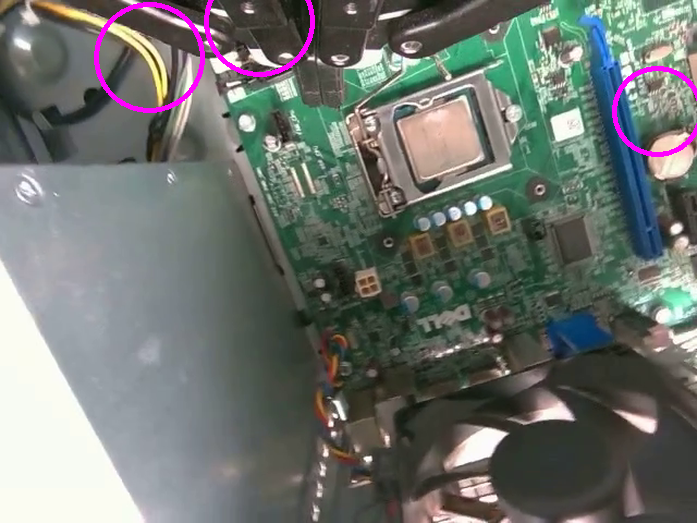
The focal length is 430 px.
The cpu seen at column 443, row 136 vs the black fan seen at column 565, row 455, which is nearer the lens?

The black fan

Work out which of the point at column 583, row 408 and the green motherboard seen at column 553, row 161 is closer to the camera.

The point at column 583, row 408

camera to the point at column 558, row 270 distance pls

Approx. 20.8 centimetres

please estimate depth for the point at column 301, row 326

Approx. 22.6 centimetres

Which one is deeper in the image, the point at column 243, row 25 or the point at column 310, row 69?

The point at column 310, row 69

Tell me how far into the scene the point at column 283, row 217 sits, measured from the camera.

Approx. 21.0 centimetres

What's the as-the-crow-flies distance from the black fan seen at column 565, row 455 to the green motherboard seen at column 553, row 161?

Approx. 13.1 centimetres

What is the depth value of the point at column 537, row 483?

Approx. 11.8 centimetres

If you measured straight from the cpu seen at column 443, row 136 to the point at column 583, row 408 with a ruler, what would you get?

Approx. 12.1 centimetres

